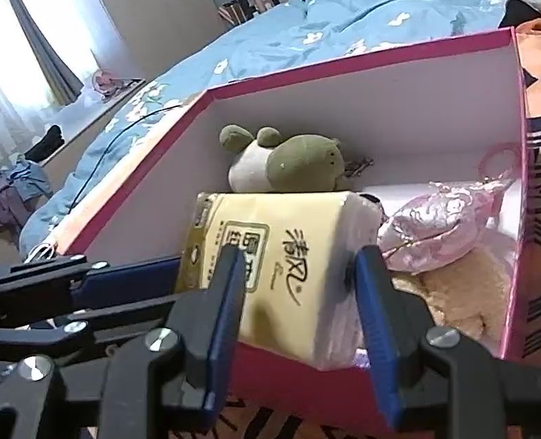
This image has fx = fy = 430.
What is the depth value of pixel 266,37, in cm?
129 cm
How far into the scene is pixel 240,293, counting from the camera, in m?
0.11 m
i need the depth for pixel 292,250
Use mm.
126 mm
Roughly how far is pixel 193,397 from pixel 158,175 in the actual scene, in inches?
12 in
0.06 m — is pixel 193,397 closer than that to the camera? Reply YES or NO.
NO
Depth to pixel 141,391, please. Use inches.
3 in
